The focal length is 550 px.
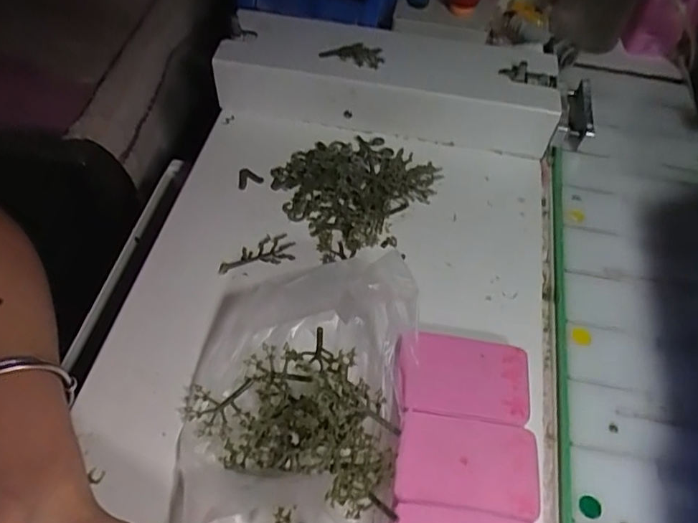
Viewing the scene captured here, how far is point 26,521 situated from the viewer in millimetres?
204

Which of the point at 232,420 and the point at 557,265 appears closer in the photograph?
the point at 232,420

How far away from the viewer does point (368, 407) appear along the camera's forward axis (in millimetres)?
277

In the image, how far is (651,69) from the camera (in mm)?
522

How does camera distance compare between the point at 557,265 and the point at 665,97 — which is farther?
the point at 665,97

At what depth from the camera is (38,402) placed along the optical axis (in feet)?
0.82

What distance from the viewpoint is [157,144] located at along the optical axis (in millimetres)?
618

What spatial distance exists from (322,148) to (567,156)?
18.4 centimetres

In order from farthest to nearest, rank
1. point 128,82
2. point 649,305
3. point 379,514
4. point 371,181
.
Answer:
point 128,82 > point 371,181 > point 649,305 > point 379,514

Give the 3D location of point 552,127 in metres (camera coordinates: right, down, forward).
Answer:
(0.145, -0.096, 0.394)

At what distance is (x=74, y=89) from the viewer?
0.63 meters

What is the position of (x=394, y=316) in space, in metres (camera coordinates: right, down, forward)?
(0.025, 0.030, 0.302)

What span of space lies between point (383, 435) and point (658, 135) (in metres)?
0.34

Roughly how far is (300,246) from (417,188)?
0.10m

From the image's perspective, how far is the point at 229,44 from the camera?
43.4 cm

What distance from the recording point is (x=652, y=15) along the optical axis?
0.47 meters

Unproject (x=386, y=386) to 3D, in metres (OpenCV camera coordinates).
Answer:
(0.020, 0.065, 0.290)

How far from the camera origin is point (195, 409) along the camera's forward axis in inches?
11.51

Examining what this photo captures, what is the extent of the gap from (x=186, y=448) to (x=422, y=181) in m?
0.23

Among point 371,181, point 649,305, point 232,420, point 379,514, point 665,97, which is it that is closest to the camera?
point 379,514

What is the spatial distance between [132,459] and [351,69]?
306 mm

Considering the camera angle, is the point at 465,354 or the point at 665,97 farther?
the point at 665,97

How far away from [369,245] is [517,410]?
0.14 m
